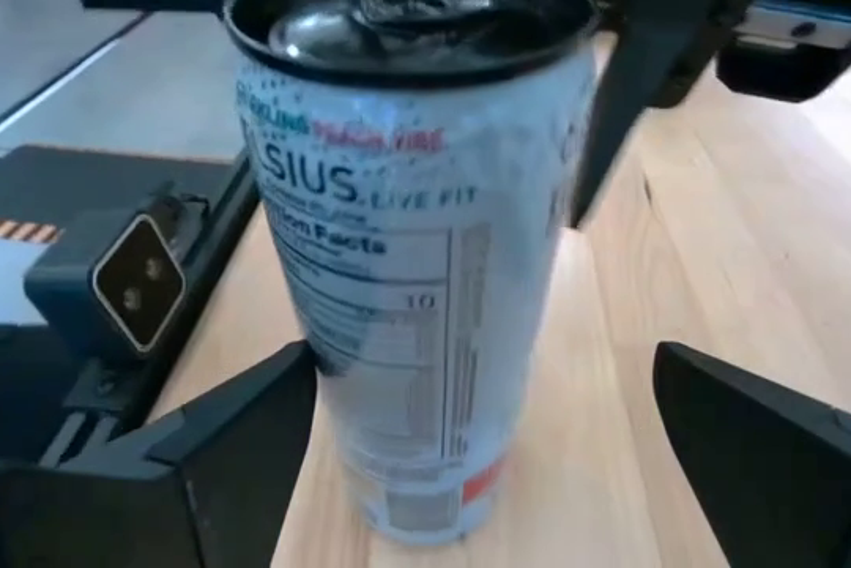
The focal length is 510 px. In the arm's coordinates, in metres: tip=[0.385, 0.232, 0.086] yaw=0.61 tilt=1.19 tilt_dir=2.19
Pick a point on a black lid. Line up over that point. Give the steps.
Black lid: at (394, 38)
Going straight down, the gripper lands at: (481, 419)
Error right in the picture ≈ -0.014 m
Error up in the picture ≈ 0.006 m
Picture right, in the arm's axes = (cos(yaw), sin(yaw)) = (cos(0.61), sin(0.61)) = (0.820, 0.573)
Picture up, in the arm's axes = (-sin(yaw), cos(yaw)) = (-0.573, 0.820)
Move = error right × picture right + error up × picture up = -0.014 × (0.820, 0.573) + 0.006 × (-0.573, 0.820) = (-0.015, -0.003) m
New position = tip + move = (0.385, 0.232) + (-0.015, -0.003) = (0.370, 0.229) m
Distance to move = √((-0.015)² + (-0.003)²) = 0.015 m
Already lined up (within 0.02 m)? 0.015 < 0.02, so yes
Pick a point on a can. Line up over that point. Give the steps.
Can: at (415, 128)
Going straight down, the gripper lands at: (481, 419)
Error right in the picture ≈ -0.011 m
Error up in the picture ≈ -0.009 m, ignoring height (the point only appears above the landing spot because of the viewpoint)
Picture right, in the arm's axes = (cos(yaw), sin(yaw)) = (cos(0.61), sin(0.61)) = (0.820, 0.573)
Picture up, in the arm's axes = (-sin(yaw), cos(yaw)) = (-0.573, 0.820)
Move = error right × picture right + error up × picture up = -0.011 × (0.820, 0.573) + (-0.009) × (-0.573, 0.820) = (-0.004, -0.014) m
New position = tip + move = (0.385, 0.232) + (-0.004, -0.014) = (0.381, 0.218) m
Distance to move = √((-0.004)² + (-0.014)²) = 0.015 m
Already lined up (within 0.02 m)? 0.015 < 0.02, so yes
